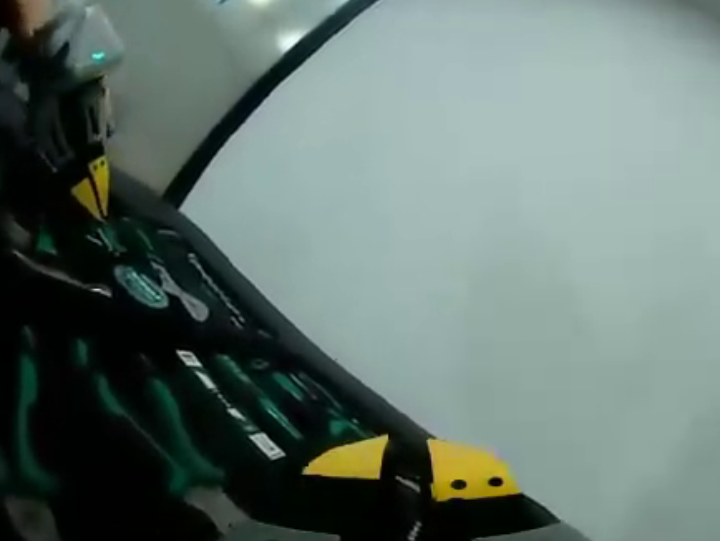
Give the depth of point (606, 67) relative to the camera. Measure in inches. Just the number. -> 24.5
Tell me the distance from the viewpoint to point (500, 473). Measure in inches. Just the number. -> 3.1
Taking depth into account, what's the distance between point (130, 306) and point (578, 385), in inches? Just the number. -> 24.2
For the log: distance between point (413, 387) and point (339, 85), in inches? Just the number. -> 31.5
Where along the depth axis is point (413, 387), counting from the camera, in inches? Just the number. -> 23.1
How much farther from the viewer is point (339, 85) than point (578, 385), in inches? Just the number. -> 16.0
Point (130, 306) and point (682, 457): how much farther off is the second one, in inches? Just the number. -> 5.9
